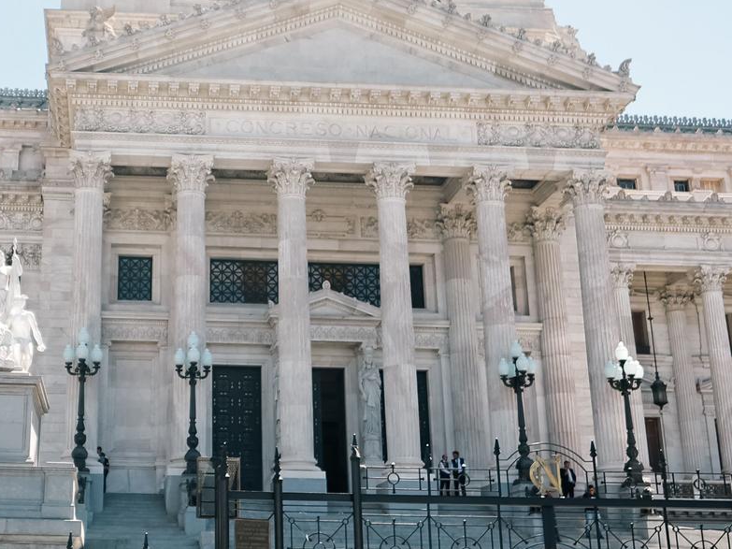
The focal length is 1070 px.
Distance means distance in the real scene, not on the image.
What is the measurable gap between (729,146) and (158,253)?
26196 millimetres

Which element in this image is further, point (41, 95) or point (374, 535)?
point (41, 95)

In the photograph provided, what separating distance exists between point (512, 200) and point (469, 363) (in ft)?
20.0

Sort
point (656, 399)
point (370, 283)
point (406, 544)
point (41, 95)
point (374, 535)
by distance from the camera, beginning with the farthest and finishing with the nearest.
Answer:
1. point (41, 95)
2. point (370, 283)
3. point (656, 399)
4. point (374, 535)
5. point (406, 544)

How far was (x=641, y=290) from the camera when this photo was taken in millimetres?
43739

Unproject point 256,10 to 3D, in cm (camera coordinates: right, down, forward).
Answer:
(-330, -786, 3212)

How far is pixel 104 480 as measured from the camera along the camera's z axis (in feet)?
86.7

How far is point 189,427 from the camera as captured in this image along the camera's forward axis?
2658 cm

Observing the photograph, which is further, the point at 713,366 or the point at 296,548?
the point at 713,366

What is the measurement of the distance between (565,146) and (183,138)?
11.5 metres

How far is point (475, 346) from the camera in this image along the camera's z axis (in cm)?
3414

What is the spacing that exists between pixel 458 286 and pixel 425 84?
6.73m

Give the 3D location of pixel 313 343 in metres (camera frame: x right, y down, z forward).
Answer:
(-1.71, 2.20, 34.31)

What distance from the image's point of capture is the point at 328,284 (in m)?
35.0

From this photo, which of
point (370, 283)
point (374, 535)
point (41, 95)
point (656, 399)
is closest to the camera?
point (374, 535)

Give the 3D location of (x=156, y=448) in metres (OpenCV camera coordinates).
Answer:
(-6.47, 5.41, 32.56)

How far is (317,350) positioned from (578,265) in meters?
8.31

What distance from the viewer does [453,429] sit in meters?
33.8

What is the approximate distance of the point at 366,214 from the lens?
3589 cm

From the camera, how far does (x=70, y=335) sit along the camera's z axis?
29491mm

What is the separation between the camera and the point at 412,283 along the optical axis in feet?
121

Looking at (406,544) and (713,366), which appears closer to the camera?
(406,544)

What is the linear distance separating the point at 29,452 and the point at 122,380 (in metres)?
15.4
